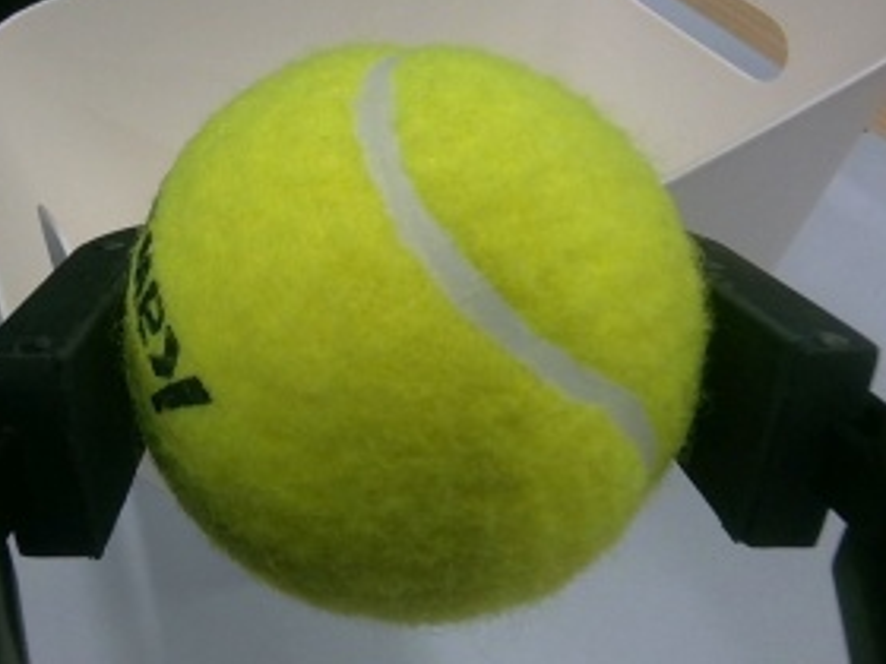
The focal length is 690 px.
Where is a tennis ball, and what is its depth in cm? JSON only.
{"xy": [412, 324], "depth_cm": 6.0}
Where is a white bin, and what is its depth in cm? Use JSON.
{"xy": [99, 74], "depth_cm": 26.5}
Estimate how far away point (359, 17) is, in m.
0.302
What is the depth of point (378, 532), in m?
0.066
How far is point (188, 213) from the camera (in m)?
0.071
